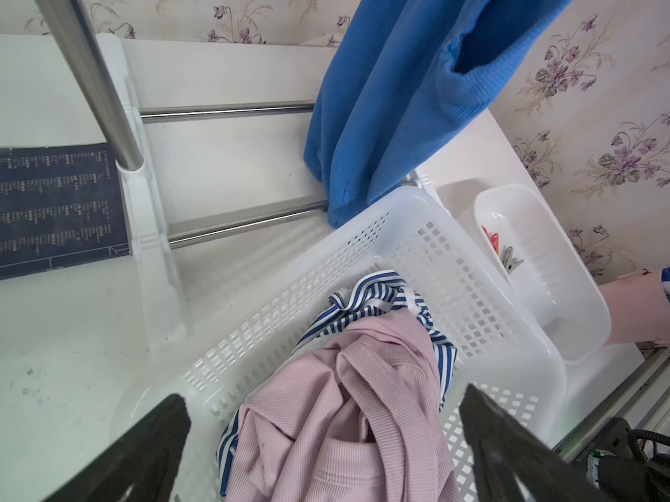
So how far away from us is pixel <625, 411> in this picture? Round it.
Relative to the camera, pixel <625, 411> sits at a depth of 18in.
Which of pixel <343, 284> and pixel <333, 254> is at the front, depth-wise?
From the camera's viewpoint, the closer of pixel <343, 284> and pixel <333, 254> is pixel <333, 254>.
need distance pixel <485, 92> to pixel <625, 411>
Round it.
The real-world distance between pixel <485, 92> and pixel <625, 411> is approximately 23in.
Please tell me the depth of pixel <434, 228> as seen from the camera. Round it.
In this image, the depth of pixel <434, 228> is roughly 13in.
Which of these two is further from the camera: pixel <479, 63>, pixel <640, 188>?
Given pixel <479, 63> and pixel <640, 188>, the farther one from the lens is pixel <640, 188>.
